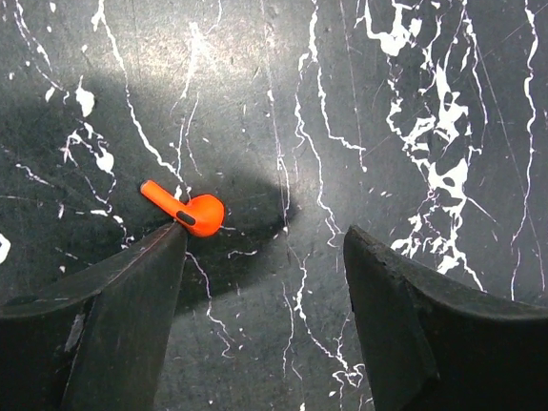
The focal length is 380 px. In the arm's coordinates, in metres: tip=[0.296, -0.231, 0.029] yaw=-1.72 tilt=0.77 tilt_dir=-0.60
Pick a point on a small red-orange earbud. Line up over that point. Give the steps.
Small red-orange earbud: pixel (200, 215)
Going straight down, the gripper lands at: (250, 222)
Gap right in the picture ≈ -0.023 m
Gap up in the picture ≈ 0.008 m
Picture right, in the arm's axes = (cos(yaw), sin(yaw)) = (cos(-1.72), sin(-1.72)) = (-0.149, -0.989)
Picture up, in the arm's axes = (-sin(yaw), cos(yaw)) = (0.989, -0.149)
Move = gap right × picture right + gap up × picture up = -0.023 × (-0.149, -0.989) + 0.008 × (0.989, -0.149) = (0.011, 0.022) m
Target = tip + move = (0.296, -0.231) + (0.011, 0.022) = (0.307, -0.209) m
Length of the move = √(0.011² + 0.022²) = 0.025 m
Lined up before moving (within 0.02 m)? 0.025 ≥ 0.02, so no
